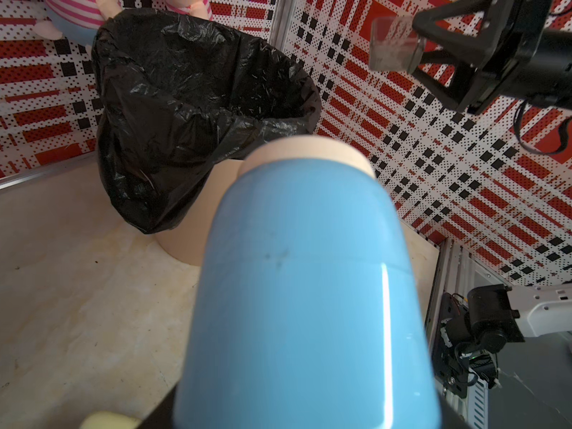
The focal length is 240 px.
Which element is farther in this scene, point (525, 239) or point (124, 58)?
point (525, 239)

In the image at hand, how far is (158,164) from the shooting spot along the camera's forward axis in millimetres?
244

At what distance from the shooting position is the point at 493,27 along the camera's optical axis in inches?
7.51

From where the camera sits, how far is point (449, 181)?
63.8 centimetres

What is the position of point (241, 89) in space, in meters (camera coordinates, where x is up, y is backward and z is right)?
(0.190, -0.393, -0.071)

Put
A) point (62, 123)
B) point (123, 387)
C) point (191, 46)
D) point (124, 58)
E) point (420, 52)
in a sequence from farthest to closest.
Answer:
1. point (62, 123)
2. point (191, 46)
3. point (123, 387)
4. point (420, 52)
5. point (124, 58)

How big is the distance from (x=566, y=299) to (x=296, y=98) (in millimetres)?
474

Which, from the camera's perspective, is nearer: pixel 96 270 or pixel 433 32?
pixel 433 32

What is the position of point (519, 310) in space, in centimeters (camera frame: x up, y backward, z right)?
(-14.1, -35.3, 36.5)

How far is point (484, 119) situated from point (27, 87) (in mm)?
880

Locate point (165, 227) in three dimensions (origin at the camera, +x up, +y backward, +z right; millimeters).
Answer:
(-12, -261, -125)

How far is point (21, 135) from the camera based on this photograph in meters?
0.441

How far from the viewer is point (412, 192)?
71.3cm

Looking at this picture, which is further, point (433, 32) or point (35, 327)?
point (35, 327)

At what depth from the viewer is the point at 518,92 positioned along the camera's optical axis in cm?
22.0

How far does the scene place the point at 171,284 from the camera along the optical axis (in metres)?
0.403

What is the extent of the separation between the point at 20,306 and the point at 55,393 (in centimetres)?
11.9

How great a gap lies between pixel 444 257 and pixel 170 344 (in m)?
0.677

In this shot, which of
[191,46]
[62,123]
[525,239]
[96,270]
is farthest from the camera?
[525,239]

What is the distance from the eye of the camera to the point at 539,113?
472mm

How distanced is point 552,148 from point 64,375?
91.9 cm

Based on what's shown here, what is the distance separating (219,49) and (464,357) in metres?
0.676

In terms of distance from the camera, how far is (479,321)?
1.263ft
